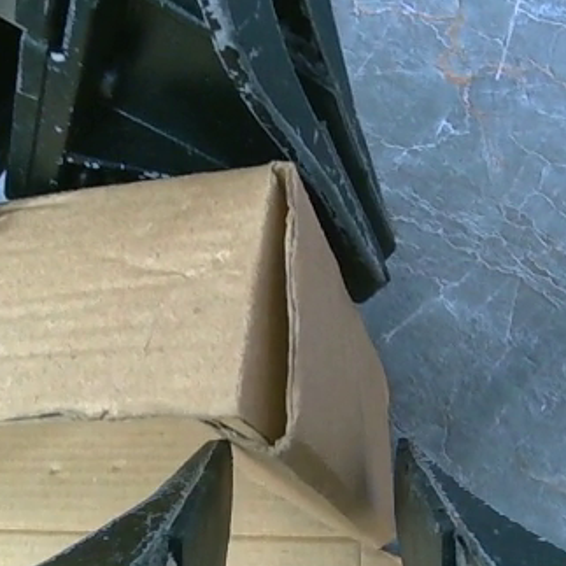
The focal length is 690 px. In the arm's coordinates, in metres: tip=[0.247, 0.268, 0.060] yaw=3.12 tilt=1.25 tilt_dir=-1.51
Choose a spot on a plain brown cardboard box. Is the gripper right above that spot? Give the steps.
Plain brown cardboard box: pixel (46, 358)
Going straight down, the gripper lands at: (310, 459)
Offset right in the image ≈ -0.033 m
Offset up in the image ≈ 0.008 m
Image right, in the arm's axes = (cos(yaw), sin(yaw)) = (cos(3.12), sin(3.12)) = (-1.000, 0.022)
Image up, in the arm's axes = (-sin(yaw), cos(yaw)) = (-0.022, -1.000)
Move = offset right × image right + offset up × image up = -0.033 × (-1.000, 0.022) + 0.008 × (-0.022, -1.000) = (0.033, -0.009) m
Goal = tip + move = (0.247, 0.268) + (0.033, -0.009) = (0.280, 0.259) m
Distance to move = √(0.033² + (-0.009)²) = 0.034 m
Lined up (within 0.02 m)? 0.034 ≥ 0.02, so no
